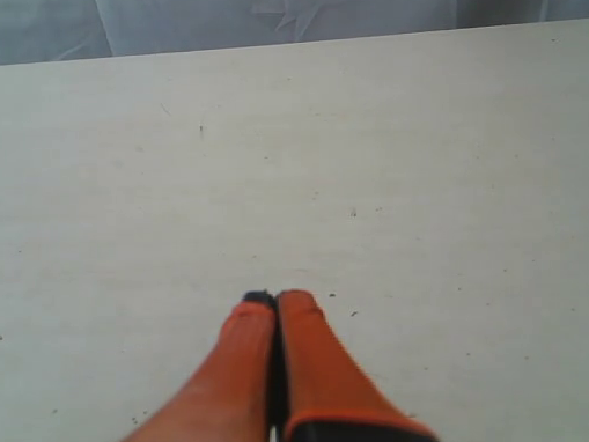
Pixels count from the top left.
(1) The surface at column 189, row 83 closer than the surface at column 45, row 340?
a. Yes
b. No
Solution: b. No
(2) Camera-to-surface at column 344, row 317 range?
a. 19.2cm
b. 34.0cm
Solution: b. 34.0cm
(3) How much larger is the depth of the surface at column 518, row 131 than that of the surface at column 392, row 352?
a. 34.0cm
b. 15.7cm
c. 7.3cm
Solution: b. 15.7cm
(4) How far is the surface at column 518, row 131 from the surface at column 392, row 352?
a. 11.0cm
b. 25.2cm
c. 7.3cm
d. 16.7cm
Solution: b. 25.2cm
